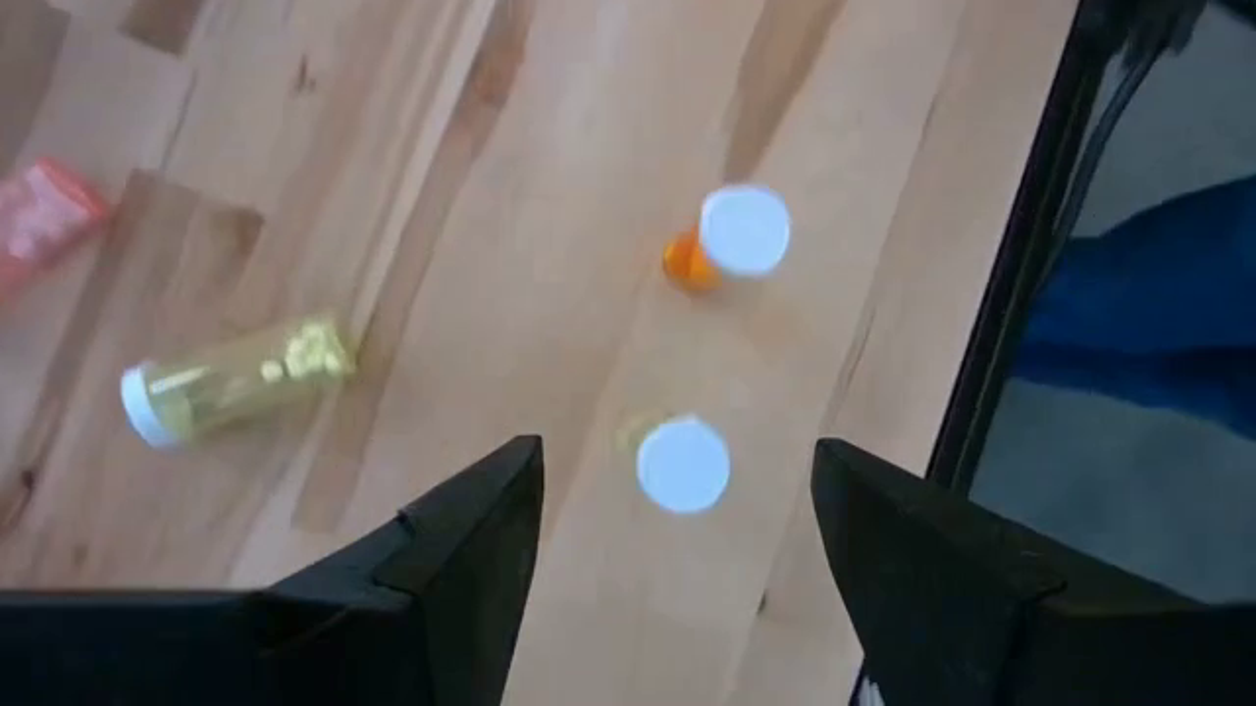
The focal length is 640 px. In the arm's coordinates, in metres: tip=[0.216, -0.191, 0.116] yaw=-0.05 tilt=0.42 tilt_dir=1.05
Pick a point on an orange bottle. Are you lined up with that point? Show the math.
Orange bottle: pixel (736, 234)
Where the gripper would land: (589, 415)
Offset right in the picture ≈ 0.035 m
Offset up in the picture ≈ 0.057 m
Picture right, in the arm's axes = (cos(yaw), sin(yaw)) = (cos(-0.05), sin(-0.05)) = (0.999, -0.050)
Picture up, in the arm's axes = (-sin(yaw), cos(yaw)) = (0.050, 0.999)
Move = offset right × picture right + offset up × picture up = 0.035 × (0.999, -0.050) + 0.057 × (0.050, 0.999) = (0.038, 0.055) m
Goal = tip + move = (0.216, -0.191) + (0.038, 0.055) = (0.254, -0.136) m
Length of the move = √(0.038² + 0.055²) = 0.067 m
Lined up (within 0.02 m)? 0.067 ≥ 0.02, so no
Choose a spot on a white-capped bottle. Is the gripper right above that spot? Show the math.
White-capped bottle: pixel (683, 467)
Where the gripper would land: (589, 415)
Offset right in the picture ≈ 0.019 m
Offset up in the picture ≈ -0.011 m
Picture right, in the arm's axes = (cos(yaw), sin(yaw)) = (cos(-0.05), sin(-0.05)) = (0.999, -0.050)
Picture up, in the arm's axes = (-sin(yaw), cos(yaw)) = (0.050, 0.999)
Move = offset right × picture right + offset up × picture up = 0.019 × (0.999, -0.050) + (-0.011) × (0.050, 0.999) = (0.018, -0.012) m
Goal = tip + move = (0.216, -0.191) + (0.018, -0.012) = (0.234, -0.203) m
Length of the move = √(0.018² + (-0.012)²) = 0.022 m
Lined up (within 0.02 m)? 0.022 ≥ 0.02, so no
